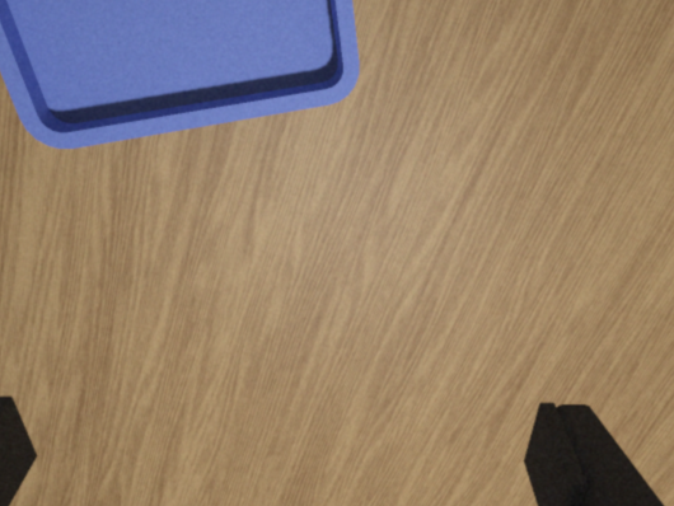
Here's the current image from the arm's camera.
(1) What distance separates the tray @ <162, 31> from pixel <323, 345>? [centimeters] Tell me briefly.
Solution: Somewhere around 19.4 centimeters.
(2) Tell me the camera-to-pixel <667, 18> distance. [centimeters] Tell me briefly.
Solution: About 27.8 centimeters.
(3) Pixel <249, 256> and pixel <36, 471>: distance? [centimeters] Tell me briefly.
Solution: It comes to 19.8 centimeters.
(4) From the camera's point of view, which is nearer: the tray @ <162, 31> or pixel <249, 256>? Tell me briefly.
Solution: I'd say the tray @ <162, 31>.
